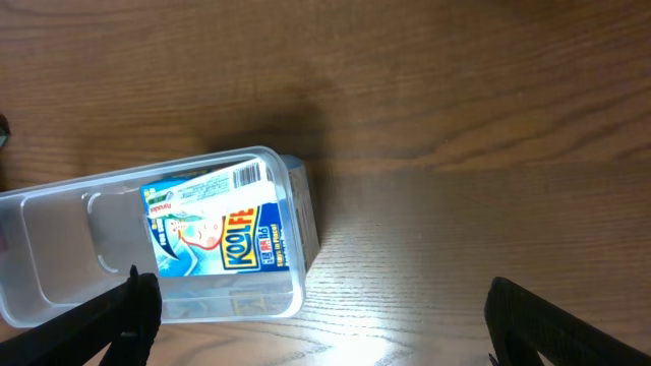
Prompt: How far must the fingertips go to be at the container at [75, 239]? Tell me briefly.
Response: 43.1 cm away.

